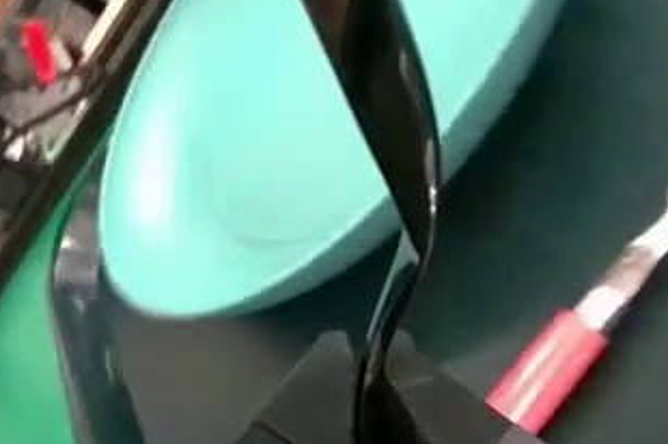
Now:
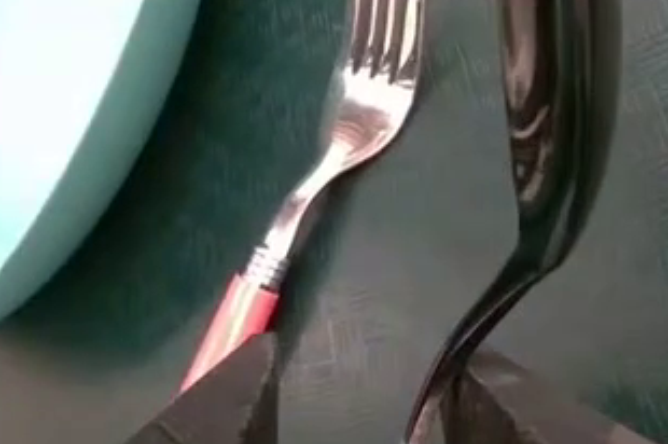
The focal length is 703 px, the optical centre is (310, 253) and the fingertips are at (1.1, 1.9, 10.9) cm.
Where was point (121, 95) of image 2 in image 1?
[461, 124]
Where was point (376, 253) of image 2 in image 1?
out of view
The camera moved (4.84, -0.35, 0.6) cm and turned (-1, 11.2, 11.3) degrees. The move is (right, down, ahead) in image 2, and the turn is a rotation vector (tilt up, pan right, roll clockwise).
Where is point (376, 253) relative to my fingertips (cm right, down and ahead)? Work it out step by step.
Same point in image 1: out of view, so can't triangulate
Depth by eye ≈ 16.2 cm
Right of the camera = (x - centre x) · depth / focal length = (376 - 310) · 16.2 / 703 = 1.5 cm
Down from the camera = (y - centre y) · depth / focal length = (253 - 253) · 16.2 / 703 = 0.0 cm
From the fingertips = (right, down, depth) - fingertips = (1.5, 0.0, 16.2) - (1.1, 1.9, 10.9) = (0.4, -1.9, 5.3) cm
Would the fingertips close on that exact spot? no
